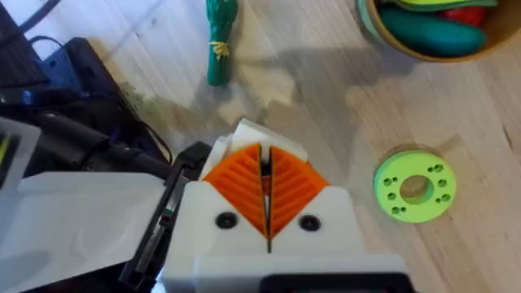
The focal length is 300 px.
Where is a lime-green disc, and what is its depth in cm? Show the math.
Location: (417, 208)
Edge pixels: (374, 186), (456, 186)
Size in the image = 456 − 374 = 82 px
Real size ≈ 9.1 cm
Distance from the camera = focal length × real size ÷ size in the image = 300 × 9.1 ÷ 82 = 33.3 cm
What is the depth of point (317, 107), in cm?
35.7
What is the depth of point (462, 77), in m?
0.329
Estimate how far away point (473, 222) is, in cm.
37.0
